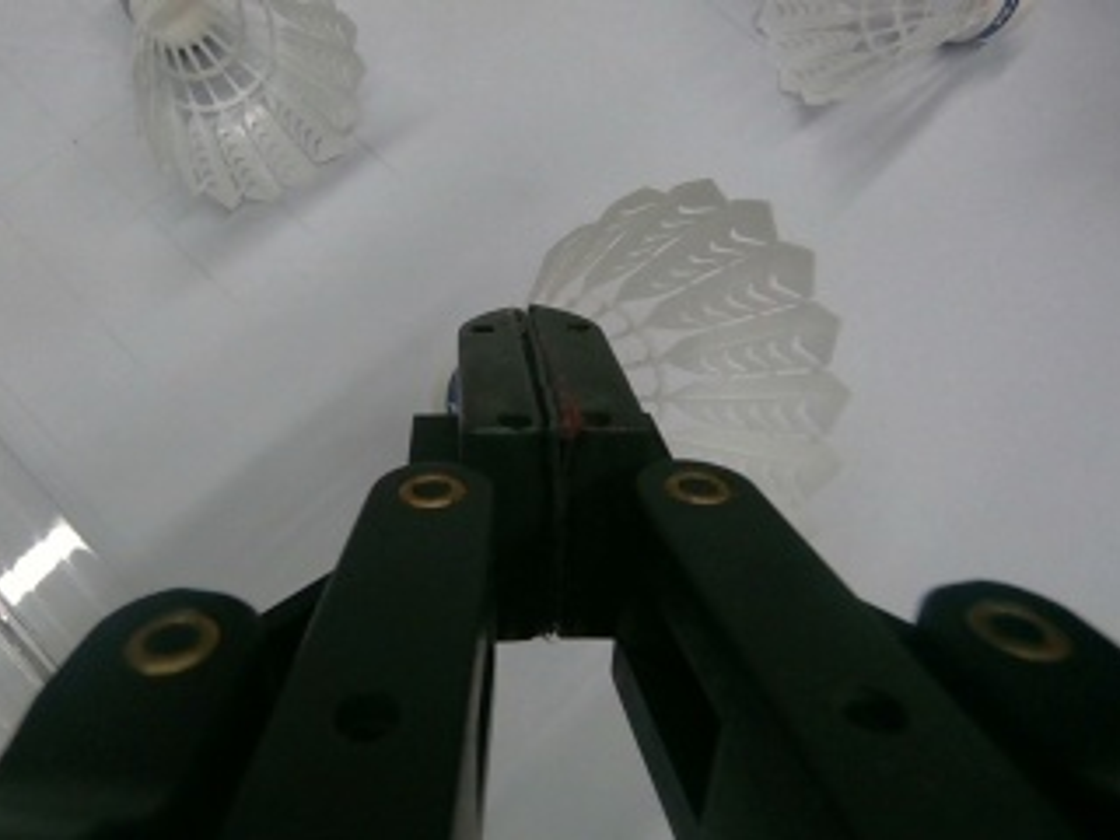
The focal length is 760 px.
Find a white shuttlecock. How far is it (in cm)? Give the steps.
Pixel: (250, 68)
Edge pixels: (138, 105), (355, 105)
Apparent span = 355 − 138 = 217 px
True span ≈ 6.1 cm
Depth = focal length × true span / apparent span = 760 × 6.1 / 217 = 21.4 cm
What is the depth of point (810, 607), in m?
0.063
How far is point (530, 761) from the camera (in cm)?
18.0
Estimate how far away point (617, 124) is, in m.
0.233
